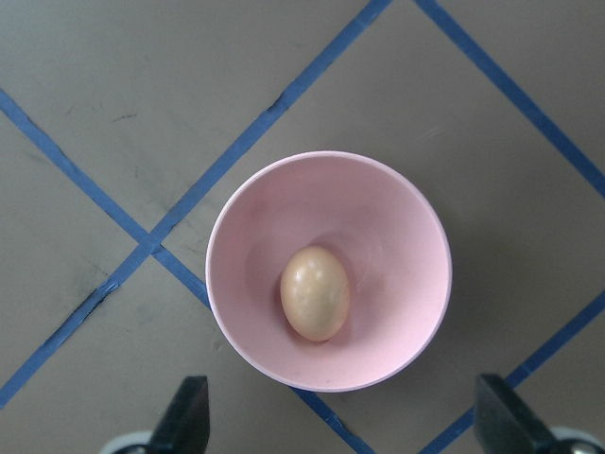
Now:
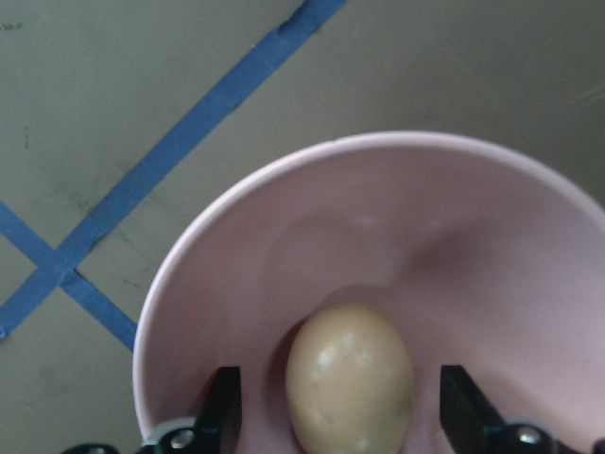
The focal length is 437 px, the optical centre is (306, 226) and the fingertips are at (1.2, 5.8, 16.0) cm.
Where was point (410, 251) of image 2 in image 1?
[344, 219]
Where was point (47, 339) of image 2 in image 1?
[142, 287]
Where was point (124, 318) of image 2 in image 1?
[187, 271]
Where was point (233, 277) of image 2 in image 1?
[249, 234]
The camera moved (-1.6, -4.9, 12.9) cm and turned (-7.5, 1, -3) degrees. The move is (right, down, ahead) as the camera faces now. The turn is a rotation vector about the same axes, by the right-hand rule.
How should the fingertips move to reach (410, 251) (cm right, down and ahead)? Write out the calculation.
Same point in image 1: (344, 219)
Lens distortion: small
Without the rotation = (344, 219) rotated by (7.5, -1, 3) degrees = (339, 163)
Disparity in y = 163 - 251 = -88 px
Pixels from centre = 163 - 226 = -63 px
Depth = (focal length * move down - pixels from centre * move ahead) / disparity = (437 * (-4.9) - (-63) * 12.9) / (-88) = (-2141.3 - (-812.7)) / (-88) = -1328.6 / (-88) = 15.1 cm
Right of the camera = (x - centre x) * depth / focal length = (410 - 306) * 15.1 / 437 = 3.6 cm
Down from the camera = (y - centre y) * depth / focal length = (251 - 226) * 15.1 / 437 = 0.9 cm
Offset = (right, down, depth) - fingertips = (3.6, 0.9, 15.1) - (1.2, 5.8, 16.0) = (2.4, -4.9, -0.9) cm
Between the fingers? no
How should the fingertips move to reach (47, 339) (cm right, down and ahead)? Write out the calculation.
Same point in image 1: (142, 287)
Lens distortion: small
Without the rotation = (142, 287) rotated by (7.5, -1, 3) degrees = (133, 221)
Disparity in y = 221 - 339 = -118 px
Pixels from centre = 221 - 226 = -5 px
Depth = (focal length * move down - pixels from centre * move ahead) / disparity = (437 * (-4.9) - (-5) * 12.9) / (-118) = (-2141.3 - (-64.5)) / (-118) = -2076.8 / (-118) = 17.6 cm
Right of the camera = (x - centre x) * depth / focal length = (47 - 306) * 17.6 / 437 = -10.4 cm
Down from the camera = (y - centre y) * depth / focal length = (339 - 226) * 17.6 / 437 = 4.6 cm
Offset = (right, down, depth) - fingertips = (-10.4, 4.6, 17.6) - (1.2, 5.8, 16.0) = (-11.6, -1.2, 1.6) cm
Between the fingers? no
